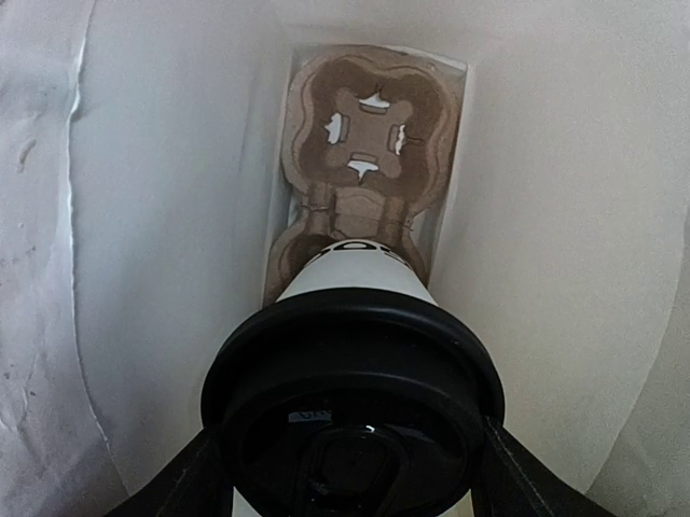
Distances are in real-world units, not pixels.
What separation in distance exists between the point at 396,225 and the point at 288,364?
0.434 ft

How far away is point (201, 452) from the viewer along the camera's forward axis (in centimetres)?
7.6

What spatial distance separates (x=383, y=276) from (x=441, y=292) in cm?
10.1

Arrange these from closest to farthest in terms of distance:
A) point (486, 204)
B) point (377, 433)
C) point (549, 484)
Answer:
point (549, 484), point (377, 433), point (486, 204)

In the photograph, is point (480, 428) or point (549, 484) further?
point (480, 428)

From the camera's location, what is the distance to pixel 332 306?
0.286 ft

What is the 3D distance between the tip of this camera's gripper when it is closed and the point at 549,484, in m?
0.054

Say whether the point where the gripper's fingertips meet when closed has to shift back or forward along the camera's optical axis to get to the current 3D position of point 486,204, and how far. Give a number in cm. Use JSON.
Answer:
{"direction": "forward", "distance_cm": 9.6}

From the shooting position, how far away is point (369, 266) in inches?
5.36

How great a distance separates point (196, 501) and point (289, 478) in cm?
2.5

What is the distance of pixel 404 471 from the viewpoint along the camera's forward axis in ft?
0.266

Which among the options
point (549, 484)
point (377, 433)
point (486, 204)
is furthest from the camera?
point (486, 204)

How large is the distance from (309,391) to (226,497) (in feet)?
0.157

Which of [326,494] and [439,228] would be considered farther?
[439,228]

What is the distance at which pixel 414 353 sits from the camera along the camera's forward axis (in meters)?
0.083

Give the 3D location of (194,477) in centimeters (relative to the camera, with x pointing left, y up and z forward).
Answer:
(3.5, -5.1, 6.8)

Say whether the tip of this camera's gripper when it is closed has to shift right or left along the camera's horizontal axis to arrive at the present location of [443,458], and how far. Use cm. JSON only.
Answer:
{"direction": "right", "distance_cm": 2.3}

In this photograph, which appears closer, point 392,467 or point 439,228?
point 392,467

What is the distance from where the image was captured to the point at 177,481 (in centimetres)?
6.3

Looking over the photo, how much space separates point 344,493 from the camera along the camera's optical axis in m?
0.084

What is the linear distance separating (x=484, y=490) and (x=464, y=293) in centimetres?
13.2

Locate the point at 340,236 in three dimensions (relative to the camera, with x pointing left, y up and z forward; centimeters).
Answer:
(0.3, 1.0, 19.3)

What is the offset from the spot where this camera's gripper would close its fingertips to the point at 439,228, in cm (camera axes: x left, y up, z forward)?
(-5.2, 6.8, 11.5)

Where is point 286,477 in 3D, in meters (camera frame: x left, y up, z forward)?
(0.016, -0.058, 0.083)

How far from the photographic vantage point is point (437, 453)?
7.9cm

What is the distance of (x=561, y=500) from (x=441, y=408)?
0.112ft

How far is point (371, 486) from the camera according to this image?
8.3cm
